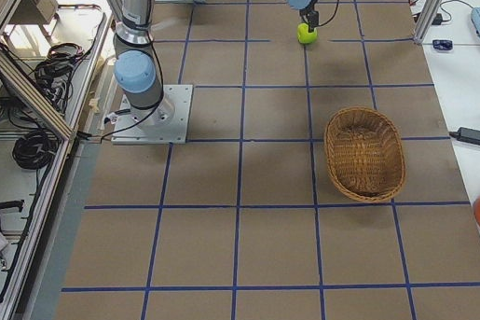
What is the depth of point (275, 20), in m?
1.489
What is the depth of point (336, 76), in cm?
132.2
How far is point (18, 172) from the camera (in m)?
1.869
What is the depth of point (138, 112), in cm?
114.1
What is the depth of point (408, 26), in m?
1.455
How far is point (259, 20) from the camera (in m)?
1.487
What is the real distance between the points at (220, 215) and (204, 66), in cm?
62.1
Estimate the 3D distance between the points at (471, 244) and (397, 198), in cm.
23.9
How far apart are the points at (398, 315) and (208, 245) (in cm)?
55.3
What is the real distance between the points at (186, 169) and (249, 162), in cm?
20.6
